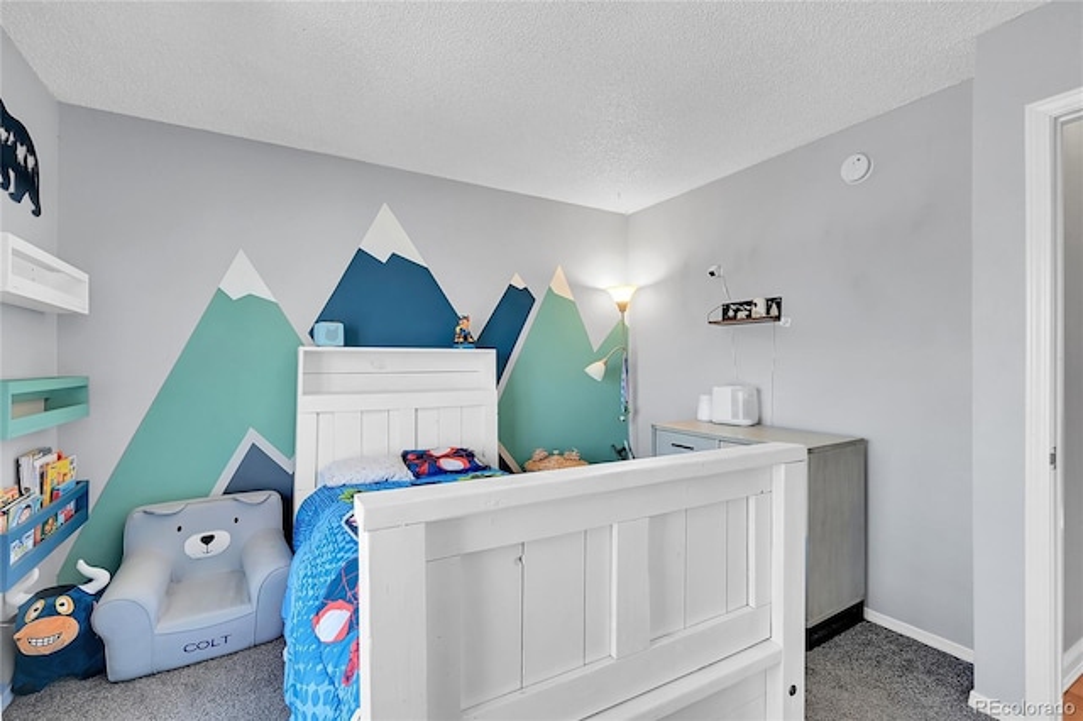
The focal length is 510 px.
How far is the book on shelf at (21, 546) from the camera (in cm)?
178.4
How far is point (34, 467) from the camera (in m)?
1.915
